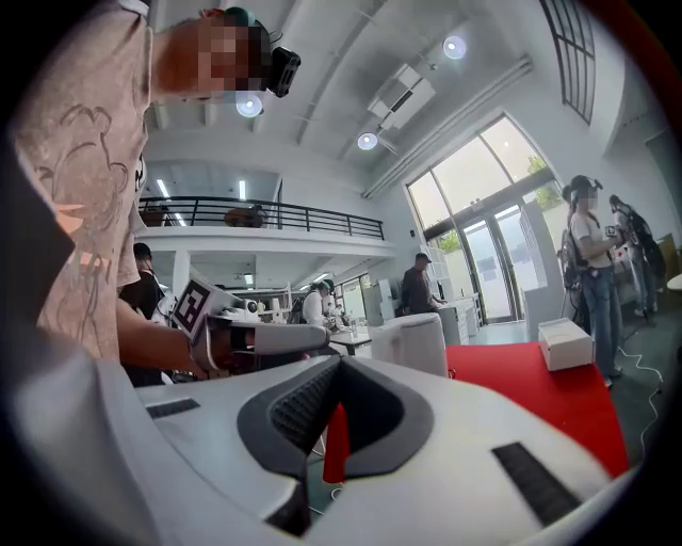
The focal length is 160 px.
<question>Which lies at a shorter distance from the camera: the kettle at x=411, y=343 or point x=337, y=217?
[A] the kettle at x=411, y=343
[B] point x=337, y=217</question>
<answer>[A] the kettle at x=411, y=343</answer>
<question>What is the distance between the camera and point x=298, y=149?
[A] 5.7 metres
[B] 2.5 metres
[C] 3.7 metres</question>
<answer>[C] 3.7 metres</answer>
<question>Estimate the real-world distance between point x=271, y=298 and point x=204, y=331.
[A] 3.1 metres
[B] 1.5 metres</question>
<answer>[A] 3.1 metres</answer>
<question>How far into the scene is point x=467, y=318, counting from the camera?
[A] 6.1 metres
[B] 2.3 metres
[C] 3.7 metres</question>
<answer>[B] 2.3 metres</answer>
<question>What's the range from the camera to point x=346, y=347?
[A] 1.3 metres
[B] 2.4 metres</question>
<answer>[A] 1.3 metres</answer>
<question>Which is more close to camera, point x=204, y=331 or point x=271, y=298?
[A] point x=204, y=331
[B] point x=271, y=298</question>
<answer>[A] point x=204, y=331</answer>
